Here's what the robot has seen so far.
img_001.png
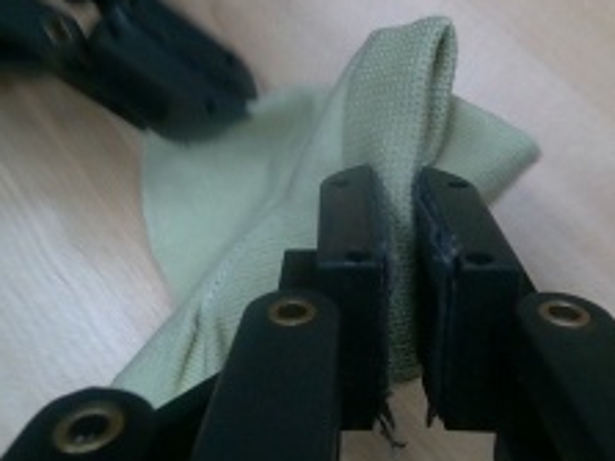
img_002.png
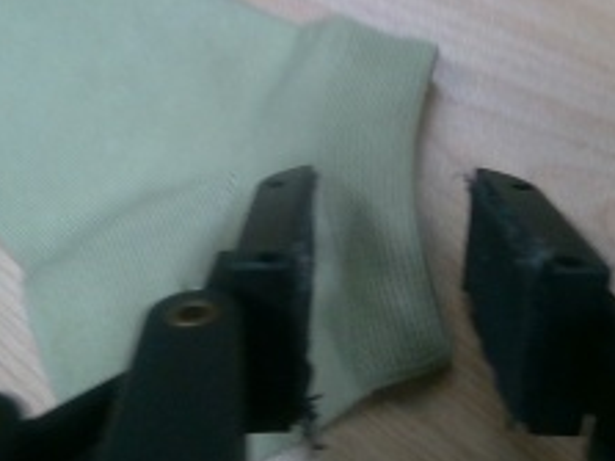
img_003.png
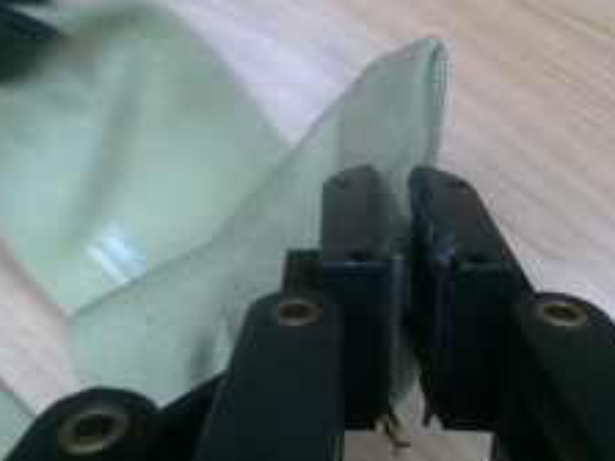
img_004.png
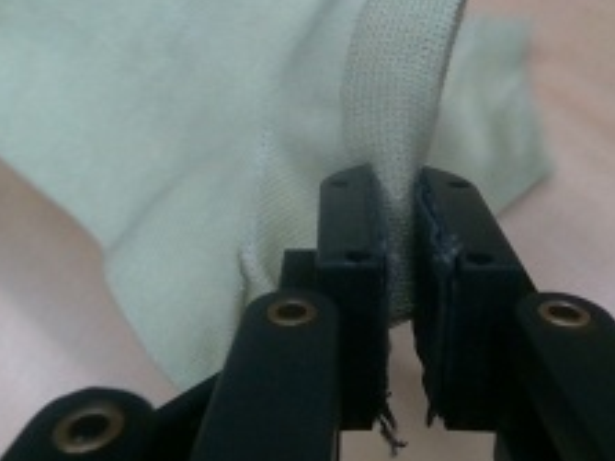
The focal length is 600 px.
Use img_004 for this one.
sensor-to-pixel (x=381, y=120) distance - 9.7 centimetres
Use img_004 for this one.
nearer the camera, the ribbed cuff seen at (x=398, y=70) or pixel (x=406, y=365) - the ribbed cuff seen at (x=398, y=70)
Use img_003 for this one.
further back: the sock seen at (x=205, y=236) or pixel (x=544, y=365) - the sock seen at (x=205, y=236)
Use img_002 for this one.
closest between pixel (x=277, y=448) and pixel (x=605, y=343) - pixel (x=605, y=343)
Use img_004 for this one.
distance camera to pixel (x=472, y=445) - 18.6 centimetres
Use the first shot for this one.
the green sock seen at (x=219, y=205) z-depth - 15.0 centimetres
